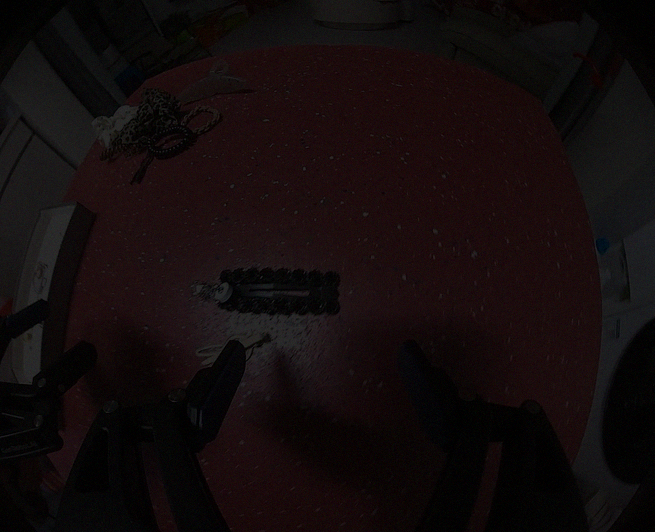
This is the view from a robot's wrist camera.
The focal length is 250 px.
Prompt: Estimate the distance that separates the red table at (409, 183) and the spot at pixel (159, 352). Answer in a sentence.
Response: Taking depth into account, the red table at (409, 183) and the spot at pixel (159, 352) are 233 mm apart.

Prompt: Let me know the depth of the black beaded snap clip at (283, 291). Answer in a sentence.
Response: The black beaded snap clip at (283, 291) has a depth from the camera of 159 mm.

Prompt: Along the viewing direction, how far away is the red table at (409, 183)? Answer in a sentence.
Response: The distance from the camera to the red table at (409, 183) is 176 mm.

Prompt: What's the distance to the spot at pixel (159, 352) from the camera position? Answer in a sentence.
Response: The distance between the lens and the spot at pixel (159, 352) is 159 mm.

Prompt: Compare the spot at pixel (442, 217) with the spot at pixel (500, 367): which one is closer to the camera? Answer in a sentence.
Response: Looking at the spot at pixel (442, 217) and the spot at pixel (500, 367), what sits nearer the lens is the spot at pixel (500, 367).

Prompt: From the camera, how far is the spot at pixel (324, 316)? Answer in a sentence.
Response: Along the camera's viewing axis, the spot at pixel (324, 316) is 156 mm out.

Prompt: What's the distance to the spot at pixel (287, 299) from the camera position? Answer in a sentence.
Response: The depth at the spot at pixel (287, 299) is 157 mm.

